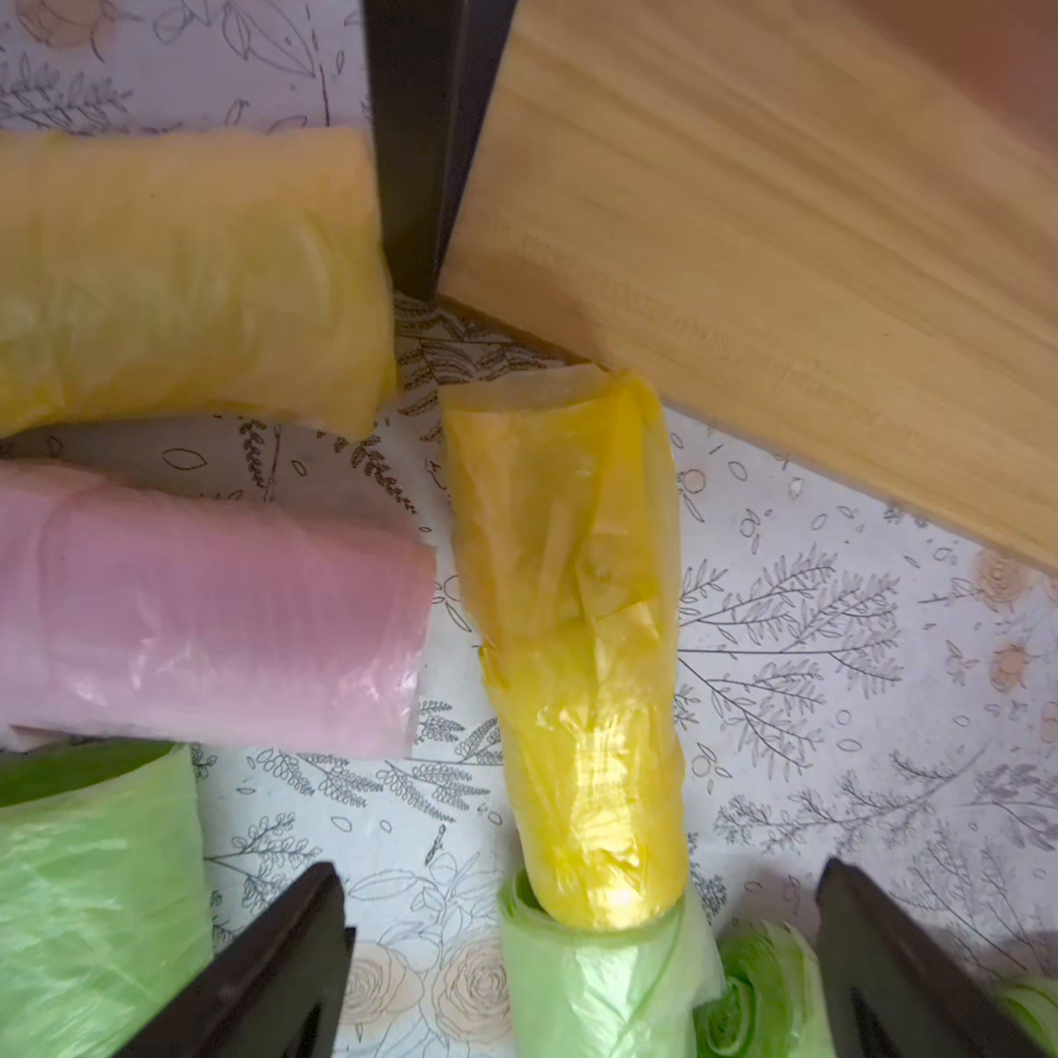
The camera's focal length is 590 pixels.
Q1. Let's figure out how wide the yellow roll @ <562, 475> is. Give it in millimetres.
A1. 51

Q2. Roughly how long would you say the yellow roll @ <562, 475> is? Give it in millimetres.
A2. 137

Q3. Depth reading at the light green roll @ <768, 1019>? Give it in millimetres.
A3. 183

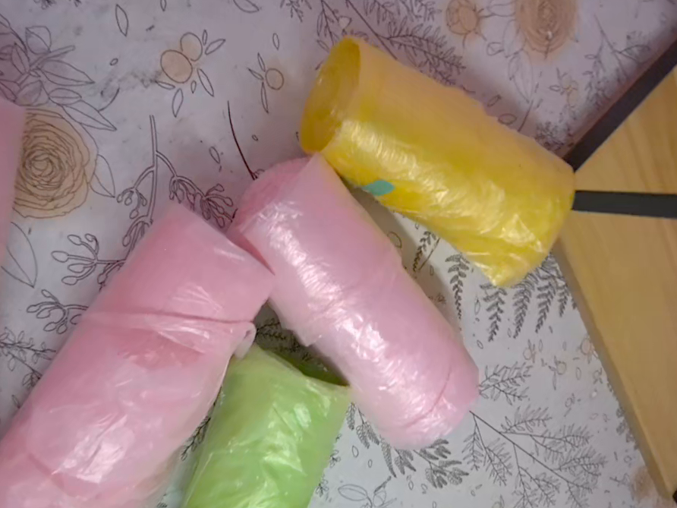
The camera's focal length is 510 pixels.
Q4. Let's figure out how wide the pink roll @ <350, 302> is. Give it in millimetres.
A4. 52

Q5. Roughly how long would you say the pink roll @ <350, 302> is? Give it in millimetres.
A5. 140

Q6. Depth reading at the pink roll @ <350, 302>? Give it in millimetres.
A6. 214

